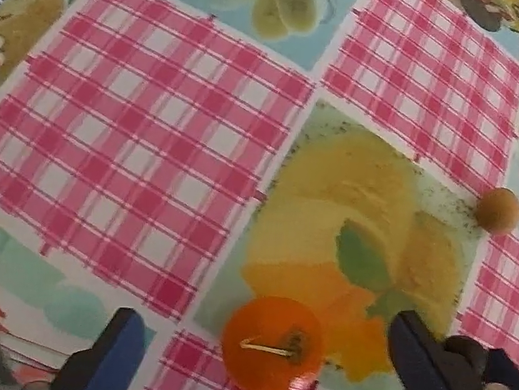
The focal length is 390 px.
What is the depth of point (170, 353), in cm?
14.2
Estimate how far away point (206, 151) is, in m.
0.163
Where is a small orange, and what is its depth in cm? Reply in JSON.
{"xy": [269, 322], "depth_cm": 12.6}
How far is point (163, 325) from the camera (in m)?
0.143
